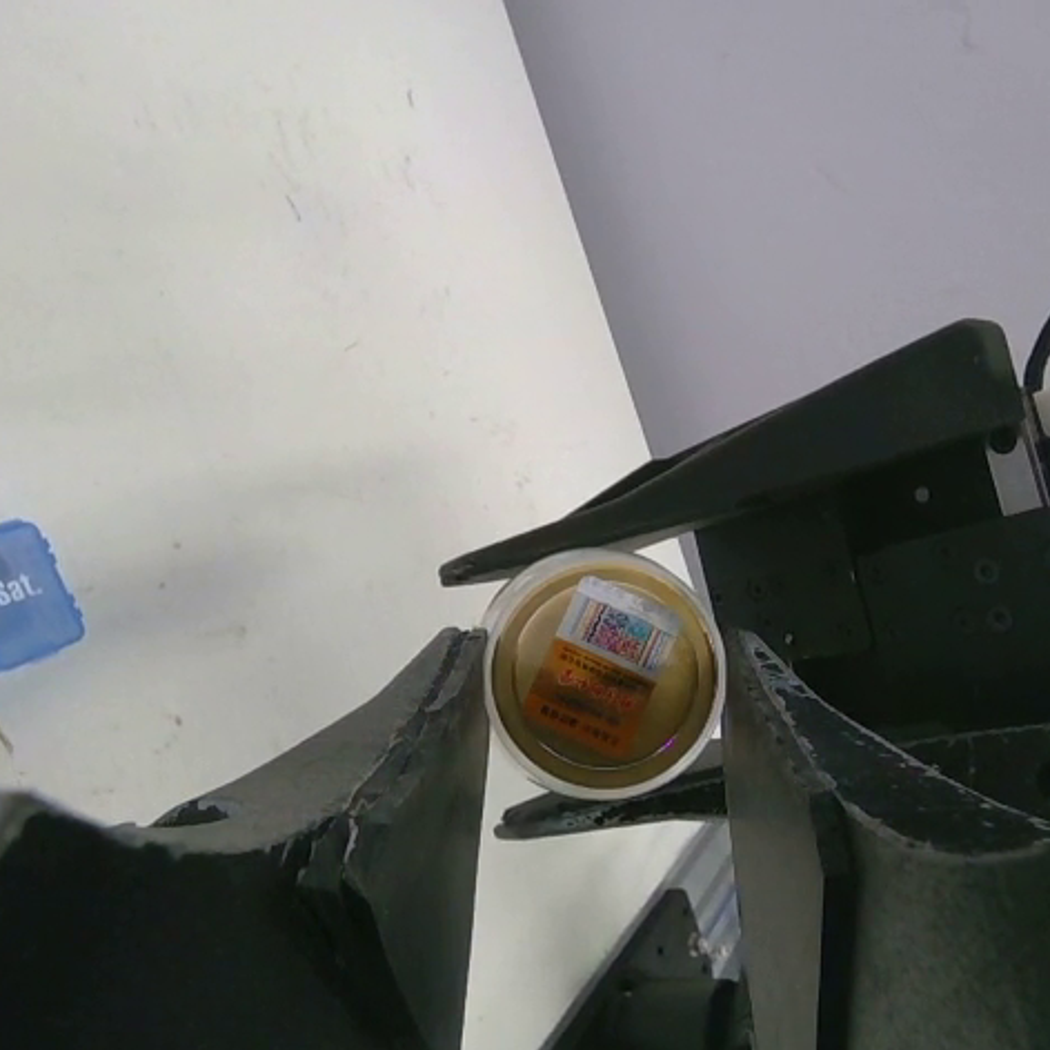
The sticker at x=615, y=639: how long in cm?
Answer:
2.5 centimetres
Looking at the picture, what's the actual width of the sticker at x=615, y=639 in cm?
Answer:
1.8 centimetres
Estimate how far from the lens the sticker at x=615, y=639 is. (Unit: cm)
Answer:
14.2 centimetres
